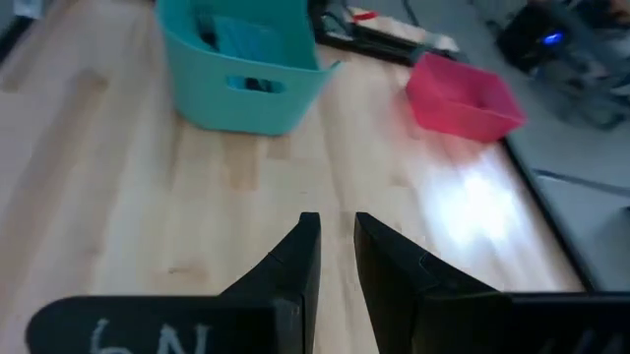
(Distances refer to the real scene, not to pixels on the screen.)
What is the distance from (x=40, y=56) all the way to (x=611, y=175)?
3.367 metres

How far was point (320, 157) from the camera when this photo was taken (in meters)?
0.415

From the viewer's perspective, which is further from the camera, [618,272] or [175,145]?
[618,272]

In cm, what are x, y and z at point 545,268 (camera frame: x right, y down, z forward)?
(32.2, 13.2, 43.7)

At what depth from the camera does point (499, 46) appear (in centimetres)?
324.9

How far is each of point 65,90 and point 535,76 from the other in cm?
383.3

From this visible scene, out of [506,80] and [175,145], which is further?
[506,80]

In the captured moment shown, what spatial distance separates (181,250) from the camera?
11.38 inches

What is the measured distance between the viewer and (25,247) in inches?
9.82

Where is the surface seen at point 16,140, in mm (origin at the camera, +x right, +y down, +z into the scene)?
(-277, -31, 294)

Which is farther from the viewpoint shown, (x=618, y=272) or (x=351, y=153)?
(x=618, y=272)

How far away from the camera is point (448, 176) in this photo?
1.580 ft

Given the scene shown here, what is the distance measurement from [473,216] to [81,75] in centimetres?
52.9

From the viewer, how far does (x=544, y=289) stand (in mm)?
413

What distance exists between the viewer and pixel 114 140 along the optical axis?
32.9 cm

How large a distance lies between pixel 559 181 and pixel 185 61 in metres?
2.622

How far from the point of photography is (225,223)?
0.319 metres
